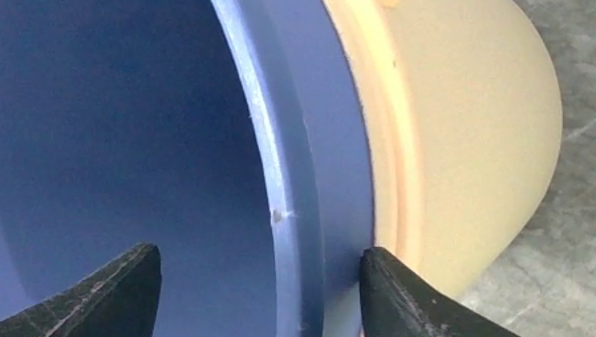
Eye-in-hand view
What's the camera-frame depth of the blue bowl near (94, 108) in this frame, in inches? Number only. 11.3
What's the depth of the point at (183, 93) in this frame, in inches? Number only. 11.9
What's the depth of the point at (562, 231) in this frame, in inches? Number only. 14.8
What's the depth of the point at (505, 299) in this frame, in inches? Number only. 15.7
